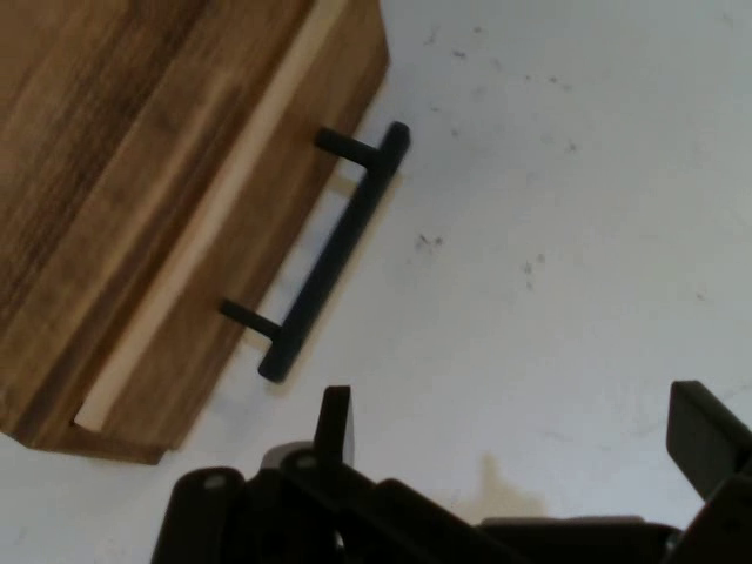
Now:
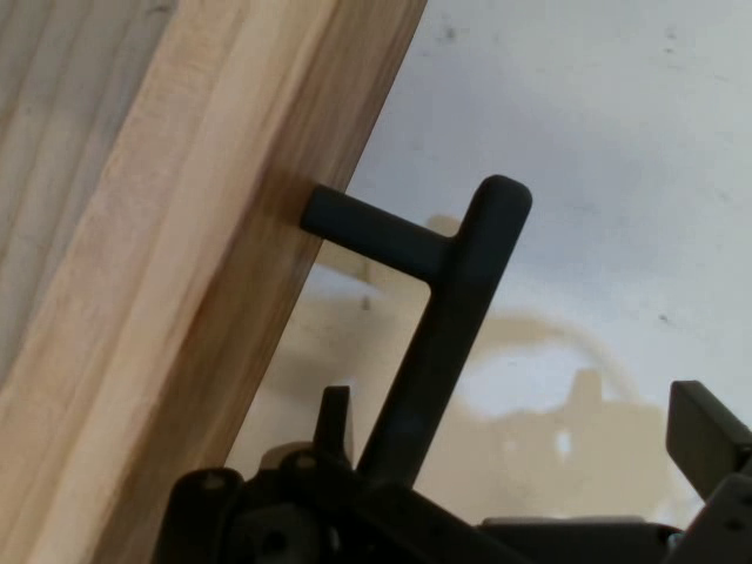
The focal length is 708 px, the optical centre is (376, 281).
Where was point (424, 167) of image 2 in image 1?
[563, 209]
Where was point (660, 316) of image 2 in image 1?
[697, 288]
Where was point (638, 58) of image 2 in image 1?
[682, 156]
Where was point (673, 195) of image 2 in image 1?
[703, 226]
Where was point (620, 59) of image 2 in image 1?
[672, 156]
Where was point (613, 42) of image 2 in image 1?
[668, 148]
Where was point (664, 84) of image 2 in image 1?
[697, 169]
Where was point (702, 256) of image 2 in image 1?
[720, 257]
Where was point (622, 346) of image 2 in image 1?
[675, 303]
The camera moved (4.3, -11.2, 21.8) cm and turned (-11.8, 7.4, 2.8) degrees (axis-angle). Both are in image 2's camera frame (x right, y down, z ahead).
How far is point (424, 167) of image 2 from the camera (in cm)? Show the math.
In image 1: (563, 209)
Lens distortion: small
Without the rotation = (563, 209) rotated by (11.8, -7.4, -2.8) degrees = (466, 53)
Parallax in y = 53 - 167 = -114 px
Pixels from centre = 53 - 281 = -228 px
Depth = (focal length * move down - pixels from centre * move ahead) / parallax = (708 * (-11.2) - (-228) * 21.8) / (-114) = (-7929.6 - (-4970.4)) / (-114) = -2959.2 / (-114) = 26.0 cm
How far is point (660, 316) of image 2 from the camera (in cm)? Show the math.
In image 1: (697, 288)
Lens distortion: small
Without the rotation = (697, 288) rotated by (11.8, -7.4, -2.8) degrees = (594, 130)
Parallax in y = 130 - 316 = -186 px
Pixels from centre = 130 - 281 = -151 px
Depth = (focal length * move down - pixels from centre * move ahead) / parallax = (708 * (-11.2) - (-151) * 21.8) / (-186) = (-7929.6 - (-3291.8)) / (-186) = -4637.8 / (-186) = 24.9 cm
